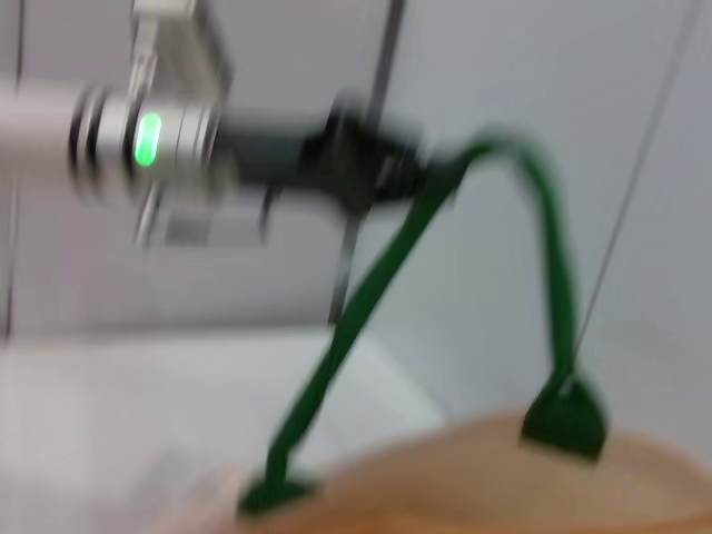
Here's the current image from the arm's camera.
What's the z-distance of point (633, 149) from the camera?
approximately 437 millimetres

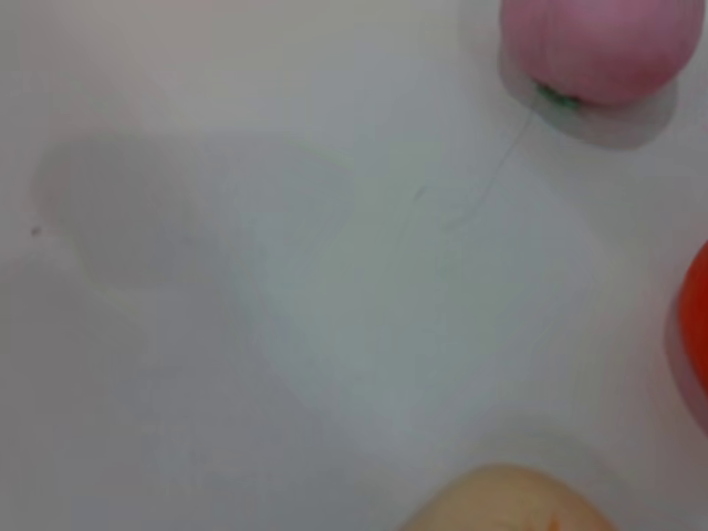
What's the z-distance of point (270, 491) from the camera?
approximately 193 millimetres

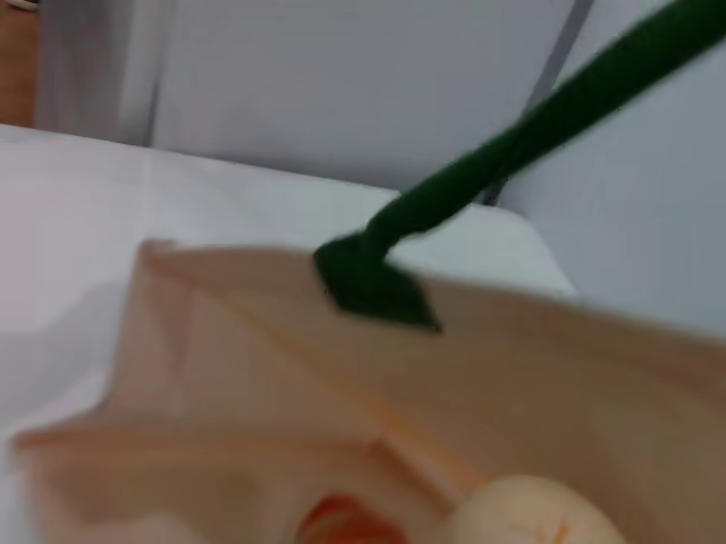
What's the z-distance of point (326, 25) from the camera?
approximately 622 millimetres

